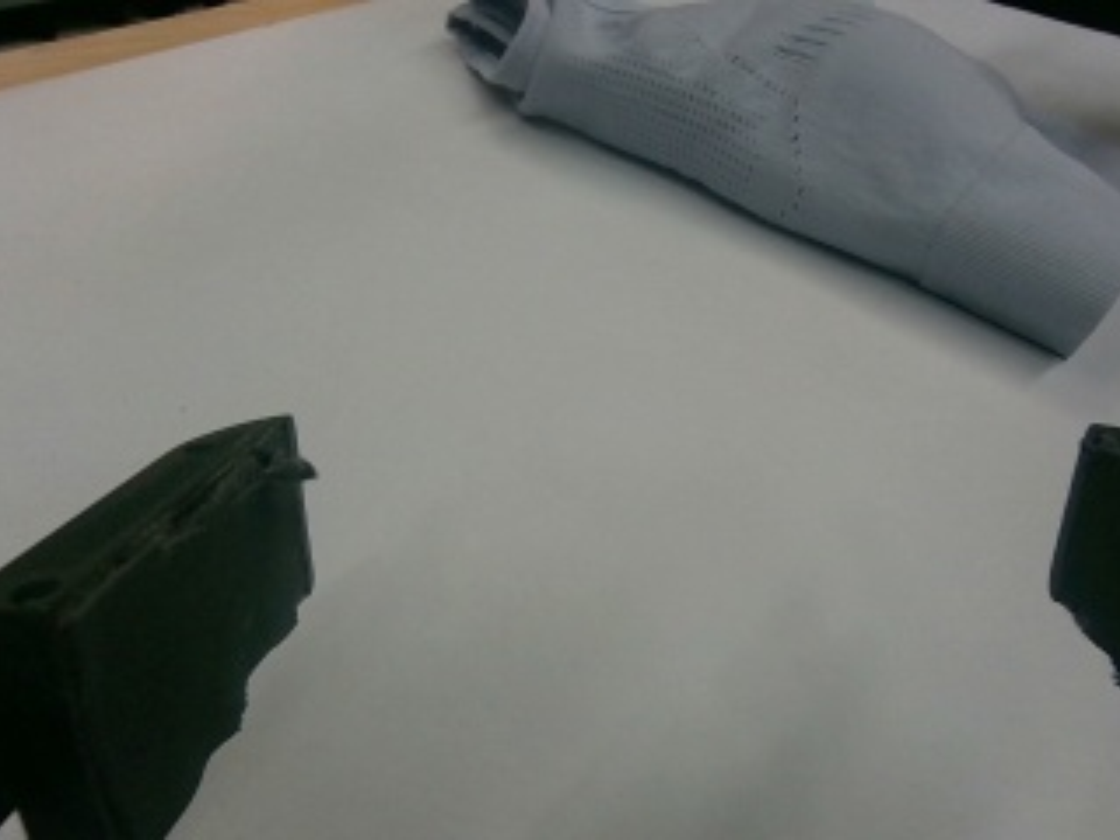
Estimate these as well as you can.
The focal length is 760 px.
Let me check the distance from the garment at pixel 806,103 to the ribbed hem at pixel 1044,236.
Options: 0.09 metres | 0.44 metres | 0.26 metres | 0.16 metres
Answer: 0.09 metres
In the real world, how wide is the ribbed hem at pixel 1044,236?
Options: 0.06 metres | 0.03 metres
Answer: 0.06 metres
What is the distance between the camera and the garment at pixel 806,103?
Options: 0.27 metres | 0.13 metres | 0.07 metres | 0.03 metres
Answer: 0.27 metres
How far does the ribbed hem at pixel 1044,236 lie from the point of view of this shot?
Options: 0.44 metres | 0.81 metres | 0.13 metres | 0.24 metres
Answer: 0.24 metres
